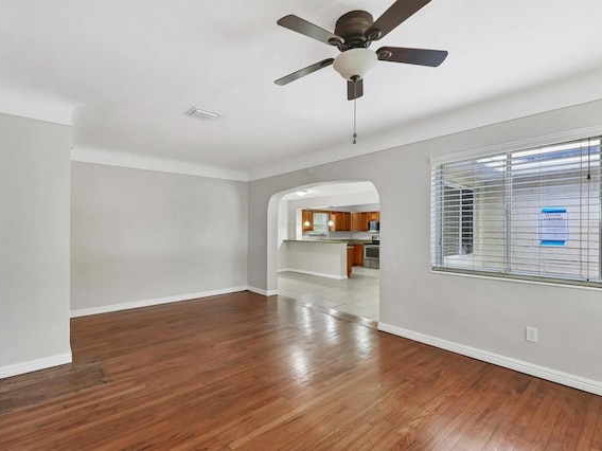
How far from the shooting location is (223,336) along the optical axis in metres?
3.68

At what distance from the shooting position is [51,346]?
9.24ft

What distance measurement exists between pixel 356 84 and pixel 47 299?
3.31 meters

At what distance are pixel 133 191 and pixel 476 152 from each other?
15.8ft

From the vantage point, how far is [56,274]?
2842mm

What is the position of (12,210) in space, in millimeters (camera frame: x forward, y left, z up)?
(2620, 2578, 136)

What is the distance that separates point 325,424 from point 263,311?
9.17ft

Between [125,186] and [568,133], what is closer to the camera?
[568,133]

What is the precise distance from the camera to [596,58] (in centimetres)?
230

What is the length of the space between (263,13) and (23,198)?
267cm

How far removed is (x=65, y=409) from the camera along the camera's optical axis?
216cm

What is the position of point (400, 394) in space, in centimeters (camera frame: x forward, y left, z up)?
(246, -78, -134)

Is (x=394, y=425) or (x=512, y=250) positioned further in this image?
(x=512, y=250)

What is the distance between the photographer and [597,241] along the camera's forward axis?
257 centimetres

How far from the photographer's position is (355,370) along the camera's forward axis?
9.38 feet

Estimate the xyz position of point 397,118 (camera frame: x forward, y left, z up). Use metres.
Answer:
(3.37, -1.05, 1.17)

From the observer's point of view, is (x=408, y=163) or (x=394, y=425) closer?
(x=394, y=425)

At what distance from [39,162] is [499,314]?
4604 mm

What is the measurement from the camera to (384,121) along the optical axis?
3.46m

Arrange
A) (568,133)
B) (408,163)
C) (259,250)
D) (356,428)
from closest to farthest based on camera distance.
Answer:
(356,428) < (568,133) < (408,163) < (259,250)

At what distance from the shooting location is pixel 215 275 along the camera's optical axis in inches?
230

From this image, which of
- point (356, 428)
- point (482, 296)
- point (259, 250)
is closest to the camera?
point (356, 428)

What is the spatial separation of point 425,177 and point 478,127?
2.30 feet
